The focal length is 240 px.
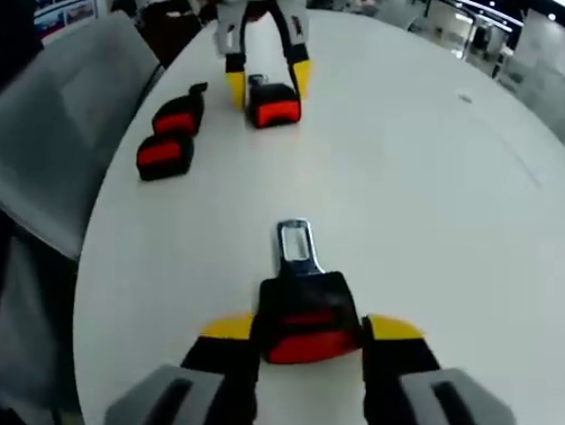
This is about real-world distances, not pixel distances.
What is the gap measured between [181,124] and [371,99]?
250mm

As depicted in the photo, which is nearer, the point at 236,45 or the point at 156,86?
the point at 236,45

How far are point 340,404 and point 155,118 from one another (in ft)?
0.932

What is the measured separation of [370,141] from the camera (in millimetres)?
231

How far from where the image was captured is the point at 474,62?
263.1 cm

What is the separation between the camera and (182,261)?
6.01 inches

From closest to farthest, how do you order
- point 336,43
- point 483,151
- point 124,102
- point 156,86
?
point 483,151 → point 124,102 → point 156,86 → point 336,43

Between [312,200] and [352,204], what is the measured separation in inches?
1.23

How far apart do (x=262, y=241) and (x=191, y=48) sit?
24.48 inches

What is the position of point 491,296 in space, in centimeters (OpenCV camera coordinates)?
(16.4, 6.7, 12.6)

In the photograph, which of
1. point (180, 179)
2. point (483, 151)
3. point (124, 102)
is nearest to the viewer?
point (180, 179)

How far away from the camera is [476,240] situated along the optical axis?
0.517ft

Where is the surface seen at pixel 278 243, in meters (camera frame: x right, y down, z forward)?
(-0.003, 0.021, 0.161)

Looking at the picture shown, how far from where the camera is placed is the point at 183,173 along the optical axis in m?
0.199

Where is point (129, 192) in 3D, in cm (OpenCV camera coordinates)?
(-14.5, -1.9, 19.1)

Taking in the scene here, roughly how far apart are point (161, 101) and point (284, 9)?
22.3cm

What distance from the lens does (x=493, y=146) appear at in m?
0.251

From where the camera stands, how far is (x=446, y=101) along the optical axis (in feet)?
1.065

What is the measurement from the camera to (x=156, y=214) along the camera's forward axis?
17.7 cm

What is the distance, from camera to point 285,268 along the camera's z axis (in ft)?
0.442

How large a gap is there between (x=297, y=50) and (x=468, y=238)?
0.250 metres

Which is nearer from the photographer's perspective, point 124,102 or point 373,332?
point 373,332

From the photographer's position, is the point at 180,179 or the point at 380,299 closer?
the point at 380,299
